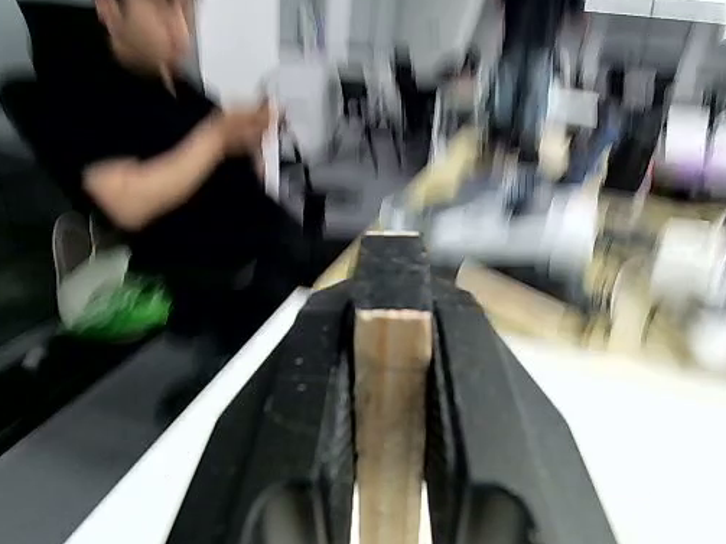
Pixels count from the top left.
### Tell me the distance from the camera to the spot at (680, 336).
48.5 cm

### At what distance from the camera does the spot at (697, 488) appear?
30.9 cm

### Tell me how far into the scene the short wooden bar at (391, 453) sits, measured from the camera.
7.4 cm

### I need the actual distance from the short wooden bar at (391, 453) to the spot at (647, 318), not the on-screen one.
56.8 cm

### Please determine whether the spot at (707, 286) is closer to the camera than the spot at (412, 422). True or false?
false

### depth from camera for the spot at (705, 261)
51.9 cm

